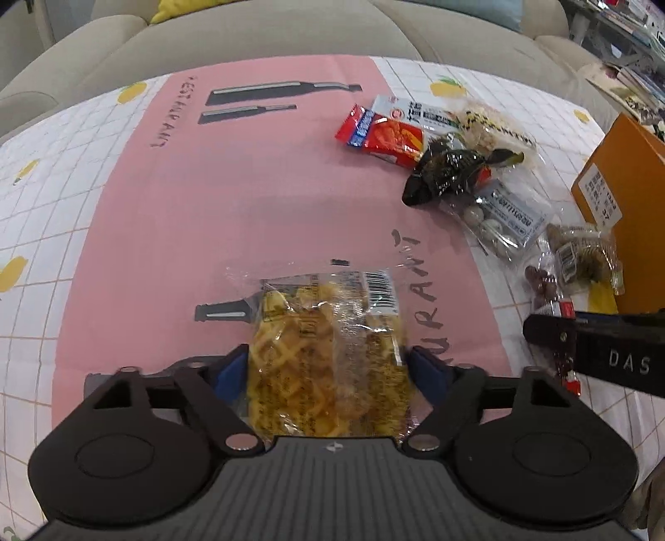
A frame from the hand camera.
Of the point at column 417, row 93 and the point at column 110, row 291, the shallower in depth is the point at column 110, row 291.
In this image, the depth of the point at column 467, row 174 is roughly 0.194 meters.
Of the point at column 470, row 142 and the point at column 392, row 346, the camera is farther from the point at column 470, row 142.
